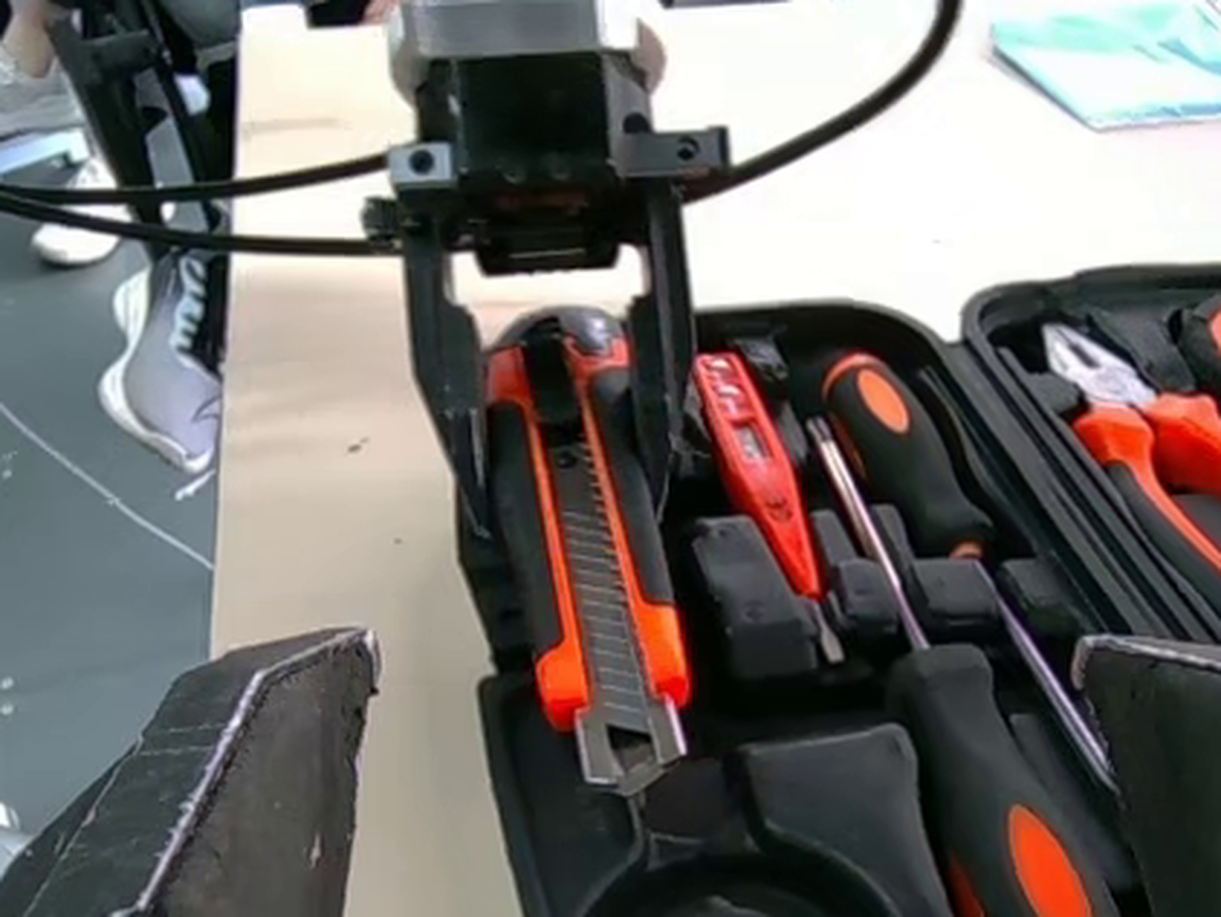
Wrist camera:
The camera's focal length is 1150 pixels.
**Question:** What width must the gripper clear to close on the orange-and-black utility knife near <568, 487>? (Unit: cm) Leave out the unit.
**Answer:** 3.1

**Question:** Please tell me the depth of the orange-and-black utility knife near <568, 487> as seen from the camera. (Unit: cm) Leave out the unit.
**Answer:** 24.7

